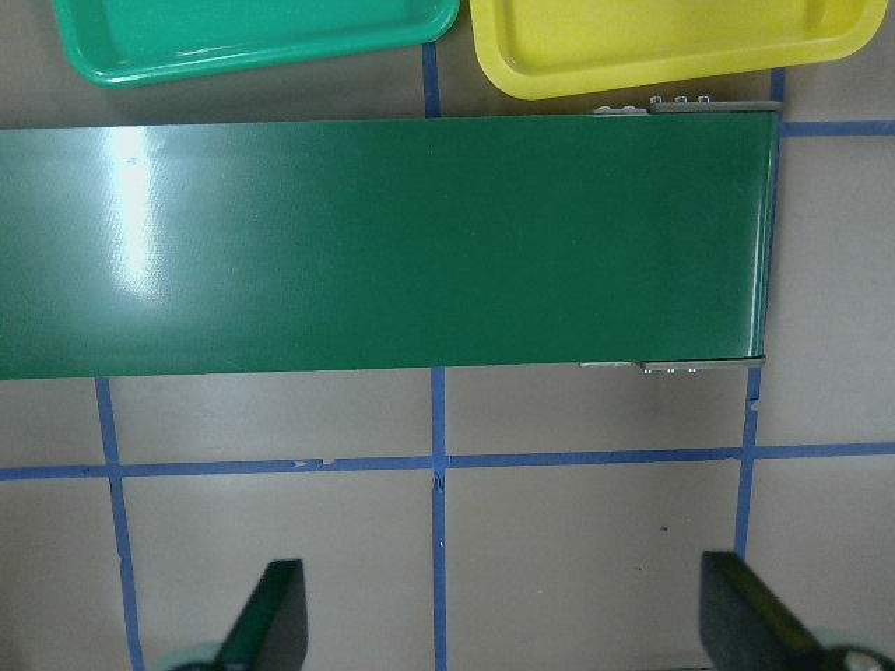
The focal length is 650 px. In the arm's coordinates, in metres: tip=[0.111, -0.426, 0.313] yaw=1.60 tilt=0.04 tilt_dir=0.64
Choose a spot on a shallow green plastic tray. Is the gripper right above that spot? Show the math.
Shallow green plastic tray: pixel (122, 42)
Spot straight below the gripper: (462, 372)
Gap right in the picture ≈ -0.218 m
Gap up in the picture ≈ 0.215 m
Picture right, in the arm's axes = (cos(yaw), sin(yaw)) = (cos(1.60), sin(1.60)) = (-0.029, 1.000)
Picture up, in the arm's axes = (-sin(yaw), cos(yaw)) = (-1.000, -0.029)
Move = gap right × picture right + gap up × picture up = -0.218 × (-0.029, 1.000) + 0.215 × (-1.000, -0.029) = (-0.209, -0.224) m
Goal = tip + move = (0.111, -0.426) + (-0.209, -0.224) = (-0.098, -0.650) m
Distance to move = √((-0.209)² + (-0.224)²) = 0.306 m
Lined up (within 0.02 m)? 0.306 ≥ 0.02, so no
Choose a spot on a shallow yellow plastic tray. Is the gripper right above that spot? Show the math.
Shallow yellow plastic tray: pixel (539, 48)
Spot straight below the gripper: (462, 372)
Gap right in the picture ≈ 0.057 m
Gap up in the picture ≈ 0.208 m
Picture right, in the arm's axes = (cos(yaw), sin(yaw)) = (cos(1.60), sin(1.60)) = (-0.029, 1.000)
Picture up, in the arm's axes = (-sin(yaw), cos(yaw)) = (-1.000, -0.029)
Move = gap right × picture right + gap up × picture up = 0.057 × (-0.029, 1.000) + 0.208 × (-1.000, -0.029) = (-0.210, 0.051) m
Goal = tip + move = (0.111, -0.426) + (-0.210, 0.051) = (-0.099, -0.375) m
Distance to move = √((-0.210)² + 0.051²) = 0.216 m
Lined up (within 0.02 m)? 0.216 ≥ 0.02, so no
